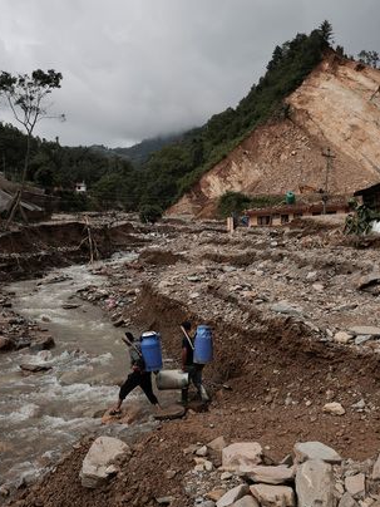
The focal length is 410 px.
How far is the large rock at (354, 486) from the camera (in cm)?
395.5
